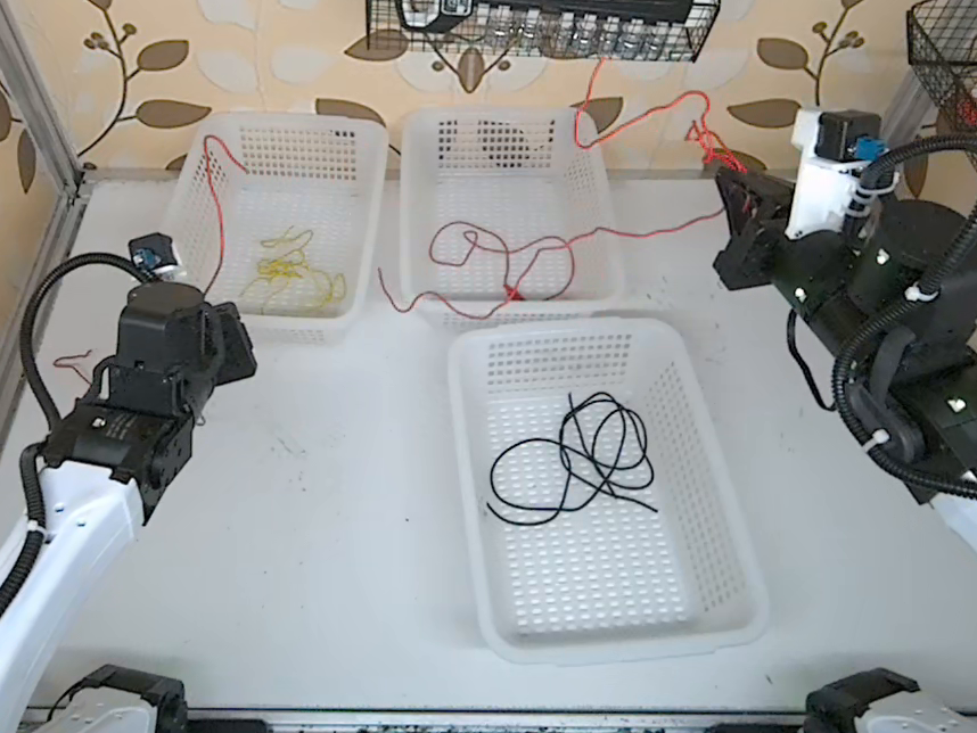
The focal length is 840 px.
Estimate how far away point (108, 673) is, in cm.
68.7
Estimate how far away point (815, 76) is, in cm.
112.5
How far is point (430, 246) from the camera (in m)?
1.132
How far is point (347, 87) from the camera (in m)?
1.137
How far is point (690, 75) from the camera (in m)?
1.119
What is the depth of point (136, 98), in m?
1.159
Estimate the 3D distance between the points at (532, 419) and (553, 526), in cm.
12.6
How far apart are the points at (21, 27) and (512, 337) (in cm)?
74.0
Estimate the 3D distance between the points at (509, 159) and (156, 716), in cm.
82.1
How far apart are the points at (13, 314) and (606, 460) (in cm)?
79.9
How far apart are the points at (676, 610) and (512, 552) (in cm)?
17.1
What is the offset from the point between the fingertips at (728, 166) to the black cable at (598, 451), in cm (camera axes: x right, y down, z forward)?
-5.3, 28.8, 24.5
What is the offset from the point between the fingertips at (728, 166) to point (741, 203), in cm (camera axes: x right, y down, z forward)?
0.5, 3.1, -1.5
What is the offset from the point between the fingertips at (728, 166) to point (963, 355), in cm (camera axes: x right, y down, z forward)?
9.4, 13.7, -15.1
